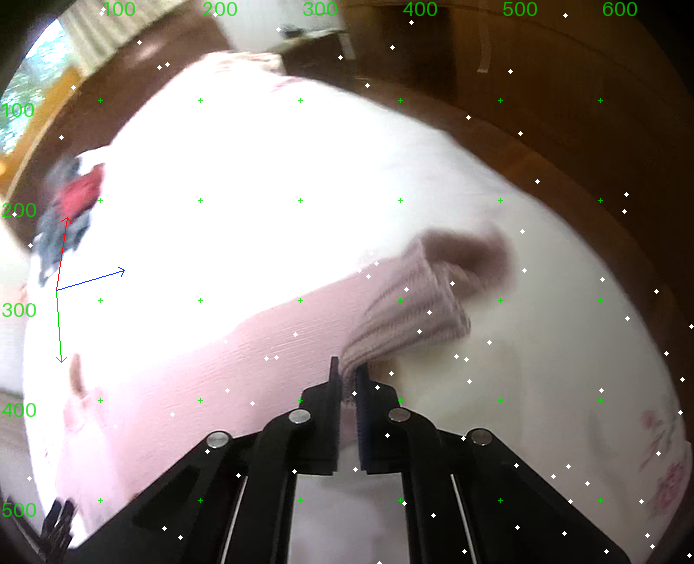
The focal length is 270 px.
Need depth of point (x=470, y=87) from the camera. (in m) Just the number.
0.767
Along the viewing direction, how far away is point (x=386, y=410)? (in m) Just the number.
0.079
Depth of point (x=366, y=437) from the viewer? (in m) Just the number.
0.069
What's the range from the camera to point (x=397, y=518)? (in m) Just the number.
0.110
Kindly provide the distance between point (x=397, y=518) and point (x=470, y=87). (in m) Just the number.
1.286
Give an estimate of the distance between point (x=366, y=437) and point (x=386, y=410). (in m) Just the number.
0.013
